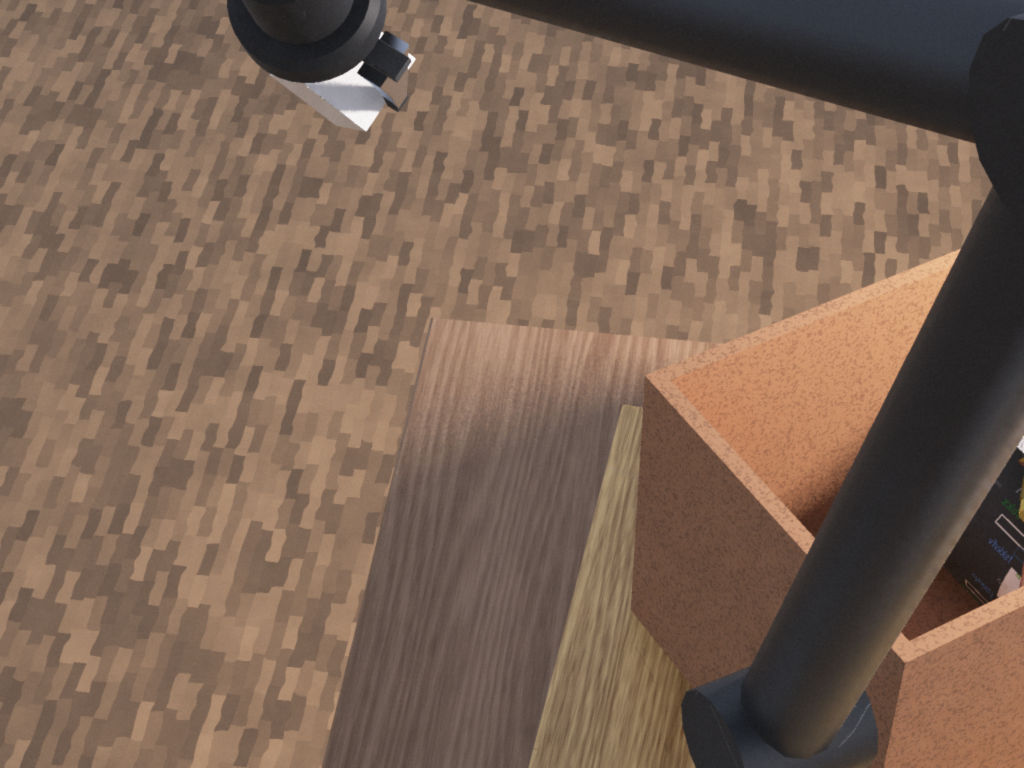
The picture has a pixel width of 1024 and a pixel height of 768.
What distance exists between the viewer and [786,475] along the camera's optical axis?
1.079 meters

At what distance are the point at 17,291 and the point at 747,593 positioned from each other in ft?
4.937

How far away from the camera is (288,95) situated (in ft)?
8.443

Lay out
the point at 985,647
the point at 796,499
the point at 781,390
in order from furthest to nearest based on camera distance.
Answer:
the point at 796,499 → the point at 781,390 → the point at 985,647

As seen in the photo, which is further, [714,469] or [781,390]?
[781,390]

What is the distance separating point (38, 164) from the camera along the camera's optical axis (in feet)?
8.106

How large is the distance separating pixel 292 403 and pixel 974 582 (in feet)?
3.979

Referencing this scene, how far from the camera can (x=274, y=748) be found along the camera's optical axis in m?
1.849

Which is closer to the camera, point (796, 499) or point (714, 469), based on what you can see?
point (714, 469)

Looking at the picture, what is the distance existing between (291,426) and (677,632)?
114.1 centimetres

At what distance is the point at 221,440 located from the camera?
213.2 cm

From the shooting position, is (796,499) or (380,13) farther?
(796,499)

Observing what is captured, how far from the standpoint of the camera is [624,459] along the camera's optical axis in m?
1.179

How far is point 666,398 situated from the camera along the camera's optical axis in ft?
3.180

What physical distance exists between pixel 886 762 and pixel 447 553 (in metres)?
0.309

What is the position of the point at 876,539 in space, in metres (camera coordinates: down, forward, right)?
(0.049, 0.651, 0.114)

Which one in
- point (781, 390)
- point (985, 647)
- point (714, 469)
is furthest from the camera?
point (781, 390)

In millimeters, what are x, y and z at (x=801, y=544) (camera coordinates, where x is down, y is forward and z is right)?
(70, 902, 126)

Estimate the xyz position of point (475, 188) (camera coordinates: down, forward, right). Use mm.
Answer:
(-230, 2438, -43)

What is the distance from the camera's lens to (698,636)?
3.383 ft

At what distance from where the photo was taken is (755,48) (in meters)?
0.579

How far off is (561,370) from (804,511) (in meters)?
0.194

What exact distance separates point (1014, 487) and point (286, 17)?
16.92 inches
